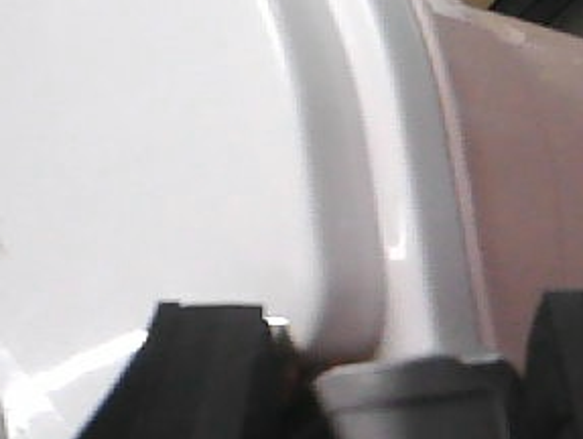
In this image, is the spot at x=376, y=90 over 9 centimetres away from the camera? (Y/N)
Y
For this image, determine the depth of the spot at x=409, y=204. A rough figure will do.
12 centimetres
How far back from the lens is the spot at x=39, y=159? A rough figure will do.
15 centimetres
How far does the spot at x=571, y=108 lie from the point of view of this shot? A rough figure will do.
15 centimetres
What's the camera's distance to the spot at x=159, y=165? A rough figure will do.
14 centimetres
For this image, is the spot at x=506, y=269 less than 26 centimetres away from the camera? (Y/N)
Y
